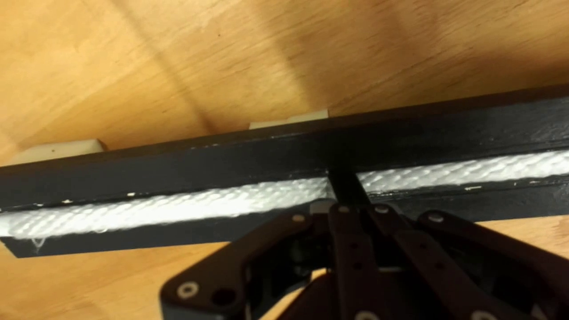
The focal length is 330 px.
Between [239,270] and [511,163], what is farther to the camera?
[511,163]

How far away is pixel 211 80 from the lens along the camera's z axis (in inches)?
8.21

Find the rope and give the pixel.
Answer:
[200, 202]

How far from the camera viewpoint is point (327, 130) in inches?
6.15

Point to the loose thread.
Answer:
(39,242)

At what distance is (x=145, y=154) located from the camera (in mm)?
176

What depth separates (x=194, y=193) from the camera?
0.605 feet

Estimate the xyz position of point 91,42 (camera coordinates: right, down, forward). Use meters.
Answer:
(-0.121, -0.075, 0.204)

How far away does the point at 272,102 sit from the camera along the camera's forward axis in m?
0.212

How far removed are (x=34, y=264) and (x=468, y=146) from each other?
398 mm

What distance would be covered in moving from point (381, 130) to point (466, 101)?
0.041 metres

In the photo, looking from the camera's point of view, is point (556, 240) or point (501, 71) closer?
point (501, 71)

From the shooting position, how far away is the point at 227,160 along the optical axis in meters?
0.170

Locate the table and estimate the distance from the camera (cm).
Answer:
[133, 89], 21.7 cm

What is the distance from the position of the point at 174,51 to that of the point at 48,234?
0.477 ft

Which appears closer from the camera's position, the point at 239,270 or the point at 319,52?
the point at 239,270

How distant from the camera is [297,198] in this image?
0.579 feet

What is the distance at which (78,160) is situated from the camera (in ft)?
0.617

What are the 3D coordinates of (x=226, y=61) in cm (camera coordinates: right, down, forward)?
(-3.7, -6.2, 20.1)

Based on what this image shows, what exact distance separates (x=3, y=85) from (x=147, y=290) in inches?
8.64
